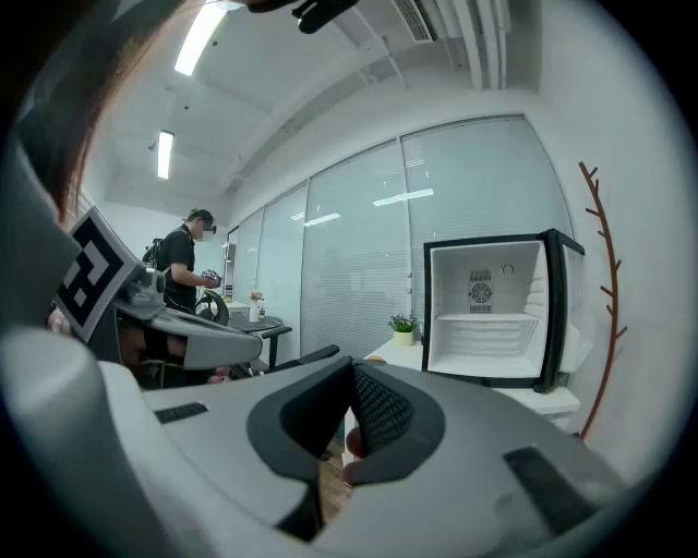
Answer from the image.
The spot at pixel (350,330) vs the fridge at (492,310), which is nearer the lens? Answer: I'd say the fridge at (492,310).
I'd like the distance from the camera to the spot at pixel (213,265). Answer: About 330.7 centimeters from the camera.
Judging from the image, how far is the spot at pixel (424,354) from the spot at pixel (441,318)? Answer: Around 13.6 centimeters.
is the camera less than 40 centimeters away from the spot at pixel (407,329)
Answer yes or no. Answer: No.
